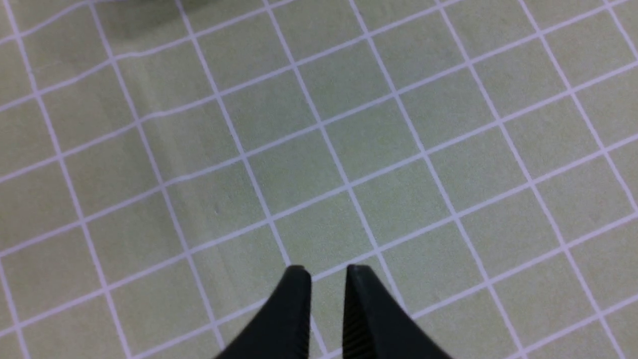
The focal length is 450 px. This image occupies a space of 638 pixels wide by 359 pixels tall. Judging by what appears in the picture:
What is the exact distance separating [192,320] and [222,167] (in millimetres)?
84

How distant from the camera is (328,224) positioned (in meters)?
0.252

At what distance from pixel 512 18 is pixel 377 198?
0.138 m

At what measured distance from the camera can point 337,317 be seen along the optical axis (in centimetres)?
24.2

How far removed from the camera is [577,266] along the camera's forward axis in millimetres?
250

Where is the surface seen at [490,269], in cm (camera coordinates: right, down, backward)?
(9.4, 4.9, -24.9)

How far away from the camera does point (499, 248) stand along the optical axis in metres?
0.251

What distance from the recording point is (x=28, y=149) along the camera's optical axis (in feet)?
0.839

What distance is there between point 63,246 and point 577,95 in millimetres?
303

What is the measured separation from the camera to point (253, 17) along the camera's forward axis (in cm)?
27.4

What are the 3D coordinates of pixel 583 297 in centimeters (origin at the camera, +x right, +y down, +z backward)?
(14.4, 6.4, -24.7)

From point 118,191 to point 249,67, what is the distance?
0.334 ft

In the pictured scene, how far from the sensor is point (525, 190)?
0.257 meters

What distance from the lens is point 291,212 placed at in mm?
252

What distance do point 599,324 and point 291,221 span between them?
0.575 feet

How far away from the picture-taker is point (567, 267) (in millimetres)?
250

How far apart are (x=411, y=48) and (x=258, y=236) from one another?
143mm

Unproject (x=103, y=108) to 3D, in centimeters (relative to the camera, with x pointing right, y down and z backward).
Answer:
(-12.3, -4.1, -26.1)
